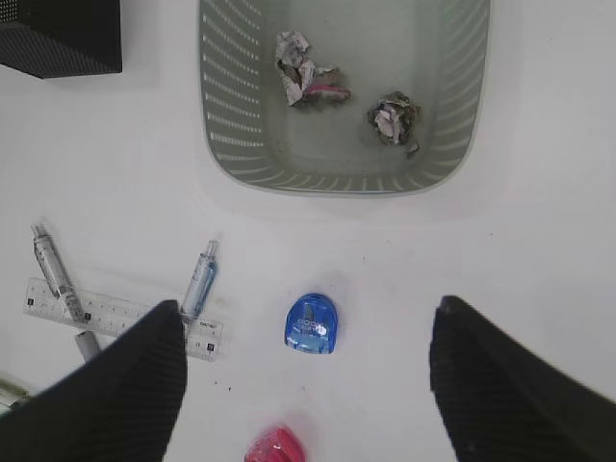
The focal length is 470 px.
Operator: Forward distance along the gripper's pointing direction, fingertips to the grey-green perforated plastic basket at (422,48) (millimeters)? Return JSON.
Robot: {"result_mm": 248}
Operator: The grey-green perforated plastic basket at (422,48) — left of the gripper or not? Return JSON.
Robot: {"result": false}
